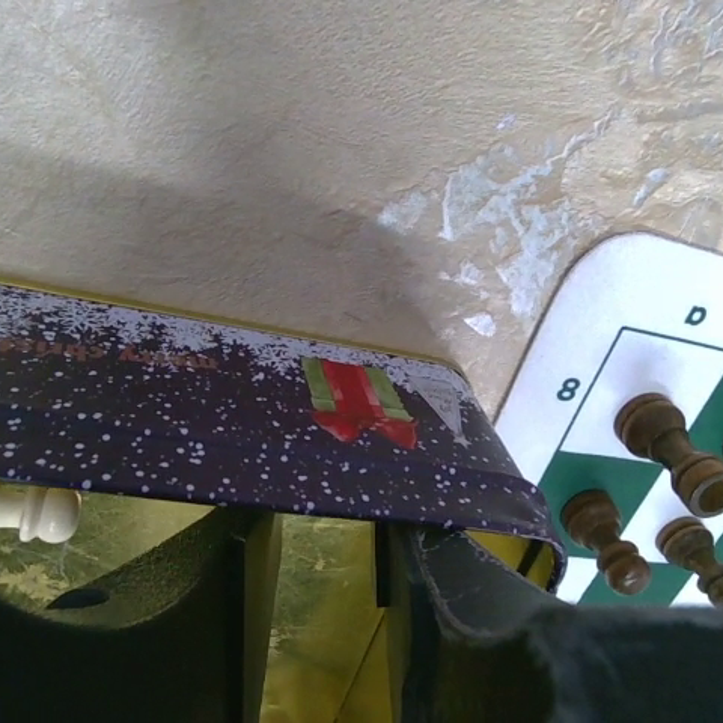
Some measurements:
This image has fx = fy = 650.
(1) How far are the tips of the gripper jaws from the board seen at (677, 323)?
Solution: 9.0 cm
